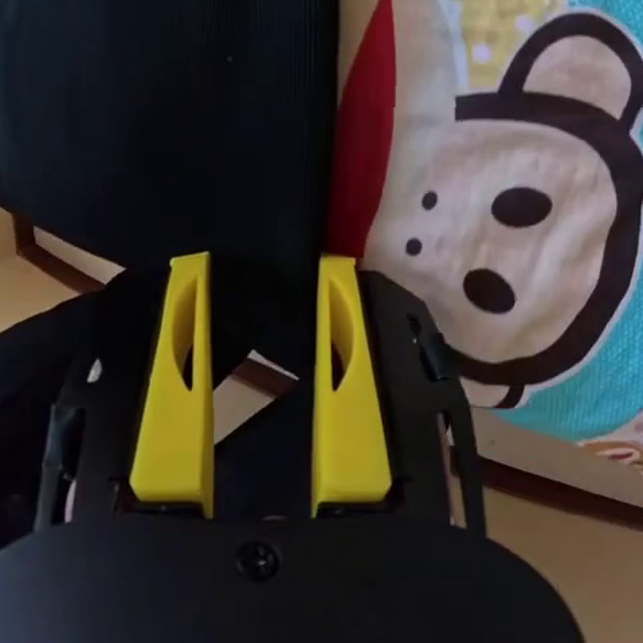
Work out how far the point at x=373, y=160 is from the camera's viewpoint. [mm] Leave out the unit. Answer: 155
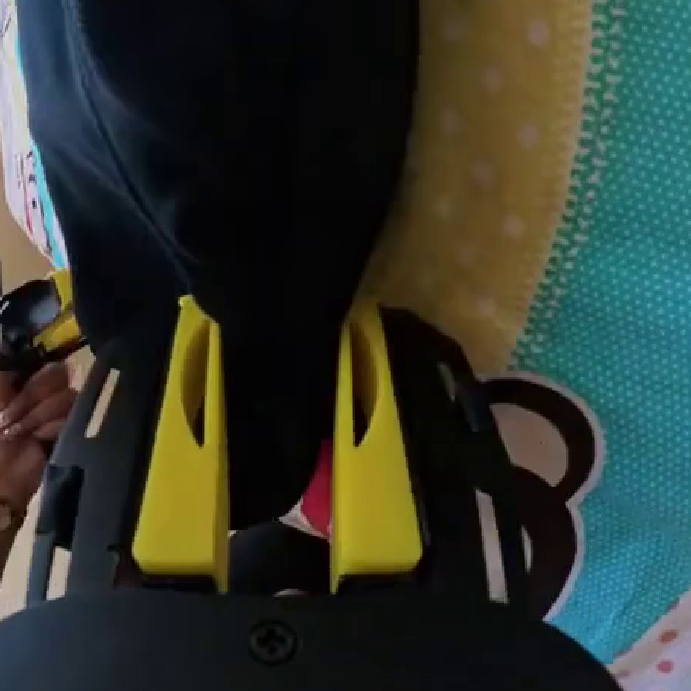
Work out how far the point at x=233, y=665 is from the camera's viewpoint. [mm] Leave out the unit. Answer: 43
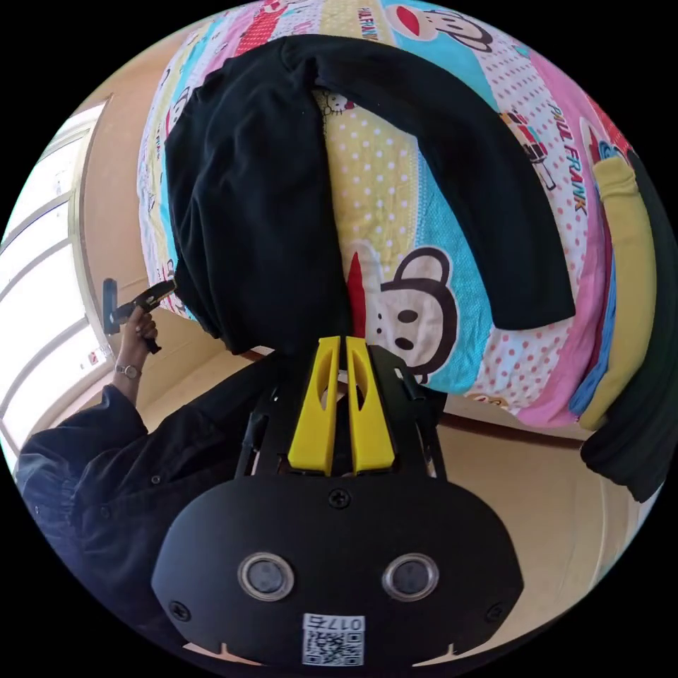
Work out how far the point at x=408, y=308 is from the camera's viewpoint. [mm] Leave out the unit. Answer: 237
